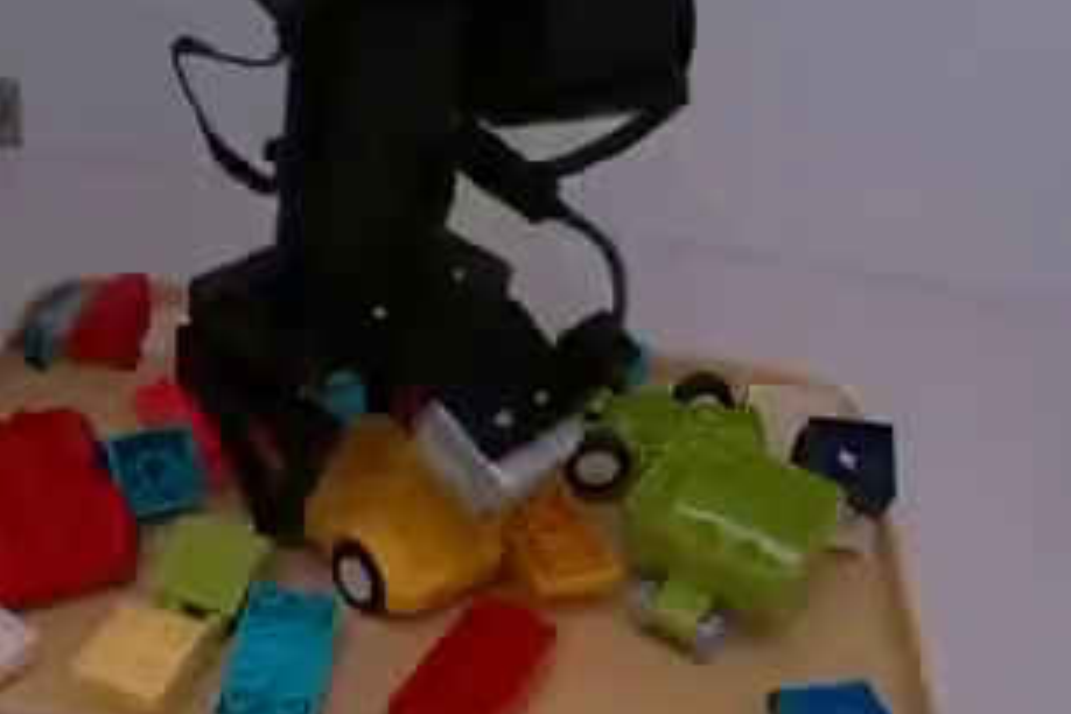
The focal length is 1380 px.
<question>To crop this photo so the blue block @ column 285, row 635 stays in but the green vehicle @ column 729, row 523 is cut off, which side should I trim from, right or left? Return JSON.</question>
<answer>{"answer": "right"}</answer>
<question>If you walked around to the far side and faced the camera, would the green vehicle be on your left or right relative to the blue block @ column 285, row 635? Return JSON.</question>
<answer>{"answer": "left"}</answer>
